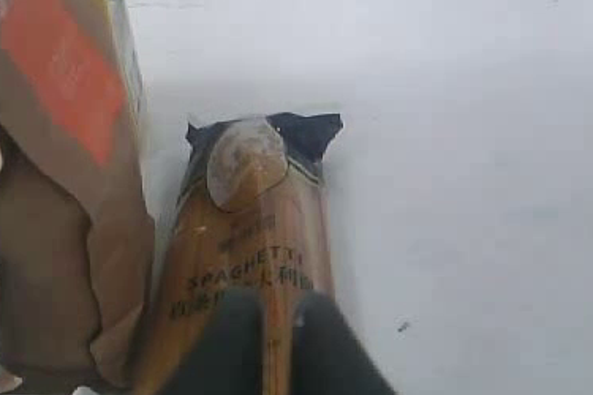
(1) How far is it from the fingertips to the pasta packet at pixel (247, 215)? Give it in centimeters.
Solution: 25.7 centimeters
